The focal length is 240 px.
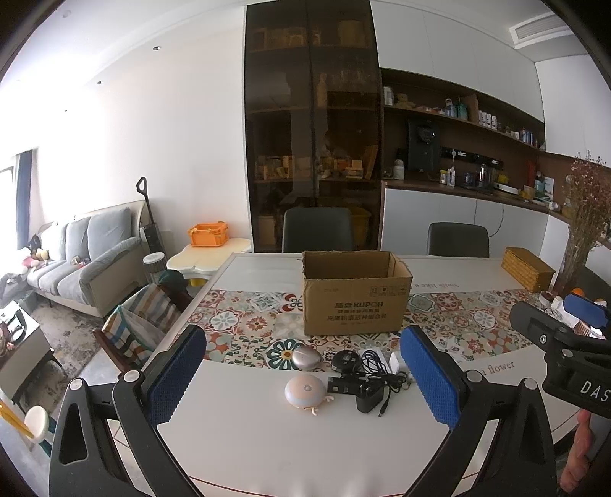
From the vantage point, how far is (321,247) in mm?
1233

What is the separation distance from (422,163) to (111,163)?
9.675 ft

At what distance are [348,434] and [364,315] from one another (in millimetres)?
255

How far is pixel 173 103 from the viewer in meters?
1.50

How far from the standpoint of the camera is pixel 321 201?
1489 millimetres

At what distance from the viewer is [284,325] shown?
0.56 m

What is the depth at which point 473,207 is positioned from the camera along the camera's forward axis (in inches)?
46.68

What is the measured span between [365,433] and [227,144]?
1934 mm

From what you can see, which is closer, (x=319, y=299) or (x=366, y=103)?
(x=319, y=299)

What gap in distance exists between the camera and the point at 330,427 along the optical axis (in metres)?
0.31

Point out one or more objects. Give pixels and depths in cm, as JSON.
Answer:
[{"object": "round pink gadget", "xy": [304, 390], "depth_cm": 35.2}, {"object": "silver oval gadget", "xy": [306, 358], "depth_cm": 42.8}, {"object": "open brown cardboard box", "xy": [355, 293], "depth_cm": 46.2}, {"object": "striped-cushion chair", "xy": [141, 325], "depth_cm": 50.5}, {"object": "white table", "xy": [267, 428], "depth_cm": 31.1}]

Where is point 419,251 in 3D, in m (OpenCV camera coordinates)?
(0.733, -0.054, 1.347)

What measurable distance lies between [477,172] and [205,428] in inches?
79.18

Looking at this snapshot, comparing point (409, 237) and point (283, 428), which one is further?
point (409, 237)

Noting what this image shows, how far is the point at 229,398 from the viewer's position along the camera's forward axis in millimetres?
363

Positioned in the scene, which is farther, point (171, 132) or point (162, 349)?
point (171, 132)

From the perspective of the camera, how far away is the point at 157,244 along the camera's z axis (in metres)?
1.77

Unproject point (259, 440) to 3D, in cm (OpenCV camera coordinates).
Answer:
(-7.0, 28.9, 28.9)
